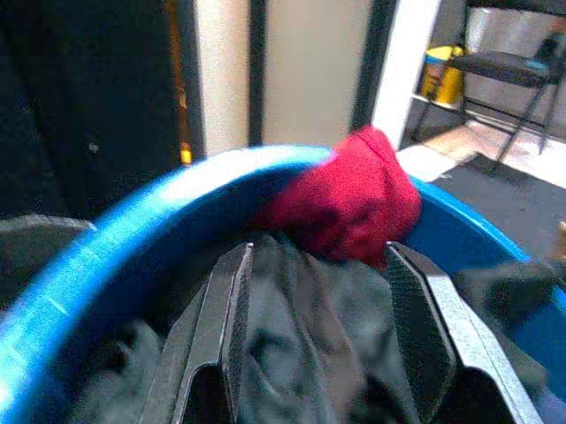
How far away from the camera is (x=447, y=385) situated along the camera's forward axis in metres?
0.069

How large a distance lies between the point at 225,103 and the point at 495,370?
0.882m

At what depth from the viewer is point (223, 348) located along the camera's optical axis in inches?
2.77

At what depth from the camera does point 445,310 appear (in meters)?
0.076

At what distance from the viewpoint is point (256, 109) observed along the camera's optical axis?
899 millimetres

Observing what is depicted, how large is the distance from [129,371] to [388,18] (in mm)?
948

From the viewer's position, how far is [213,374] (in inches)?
2.65

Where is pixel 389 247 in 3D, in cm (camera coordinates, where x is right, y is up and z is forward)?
(3.3, -1.2, 11.0)

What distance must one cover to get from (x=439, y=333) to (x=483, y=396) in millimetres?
12

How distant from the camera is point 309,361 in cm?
18.1

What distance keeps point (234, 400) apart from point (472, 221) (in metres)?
0.265

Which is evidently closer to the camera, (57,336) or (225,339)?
(225,339)

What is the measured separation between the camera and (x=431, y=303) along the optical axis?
0.257 feet

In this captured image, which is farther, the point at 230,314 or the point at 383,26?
the point at 383,26

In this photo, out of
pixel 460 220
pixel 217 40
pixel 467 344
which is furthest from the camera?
pixel 217 40

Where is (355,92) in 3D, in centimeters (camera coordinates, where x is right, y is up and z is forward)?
(19.8, 31.4, 97.5)

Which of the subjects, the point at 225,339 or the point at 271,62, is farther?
the point at 271,62

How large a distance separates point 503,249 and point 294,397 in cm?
19.7

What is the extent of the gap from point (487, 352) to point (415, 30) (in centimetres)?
103.8

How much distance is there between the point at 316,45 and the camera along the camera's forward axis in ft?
2.965

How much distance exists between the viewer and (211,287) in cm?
8.5

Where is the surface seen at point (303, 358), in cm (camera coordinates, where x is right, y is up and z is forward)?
(1.1, -7.6, 18.1)

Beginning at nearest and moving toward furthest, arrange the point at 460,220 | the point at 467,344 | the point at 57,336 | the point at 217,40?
1. the point at 467,344
2. the point at 57,336
3. the point at 460,220
4. the point at 217,40
